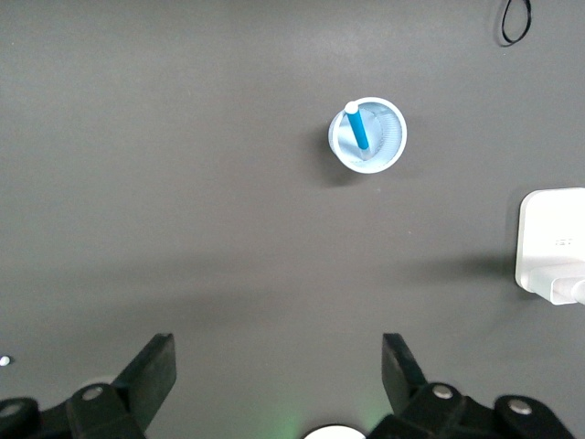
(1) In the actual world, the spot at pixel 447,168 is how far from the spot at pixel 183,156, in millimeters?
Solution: 396 millimeters.
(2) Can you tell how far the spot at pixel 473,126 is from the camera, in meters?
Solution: 0.523 meters.
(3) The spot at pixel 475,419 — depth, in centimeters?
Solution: 9.9 centimeters.
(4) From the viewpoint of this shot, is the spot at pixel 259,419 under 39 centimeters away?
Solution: Nope.
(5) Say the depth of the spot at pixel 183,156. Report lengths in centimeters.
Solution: 51.7 centimeters.
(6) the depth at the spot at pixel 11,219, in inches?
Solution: 20.8 inches.
